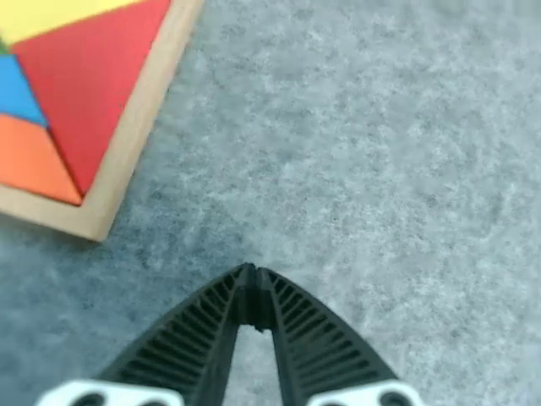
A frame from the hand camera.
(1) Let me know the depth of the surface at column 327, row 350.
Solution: 0.089 m
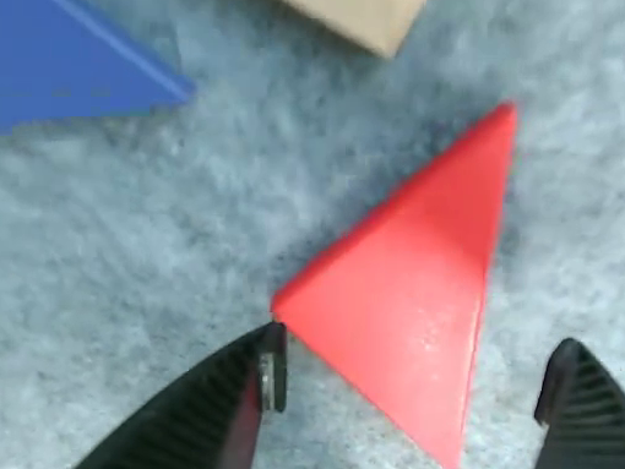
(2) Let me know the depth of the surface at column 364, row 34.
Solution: 0.101 m
